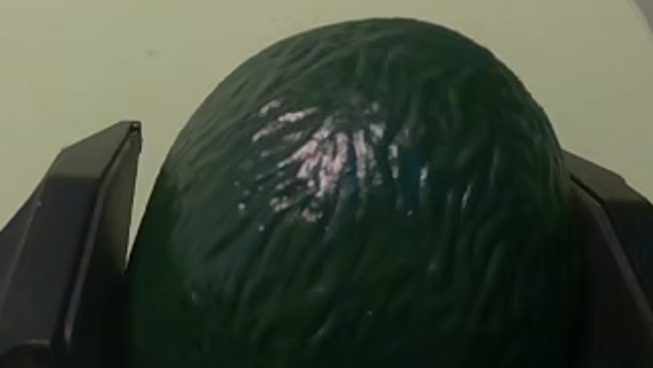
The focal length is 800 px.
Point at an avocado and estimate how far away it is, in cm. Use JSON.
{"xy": [350, 290], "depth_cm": 8.4}
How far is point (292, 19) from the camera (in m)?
0.15
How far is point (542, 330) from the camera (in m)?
0.09
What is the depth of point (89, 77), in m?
0.16
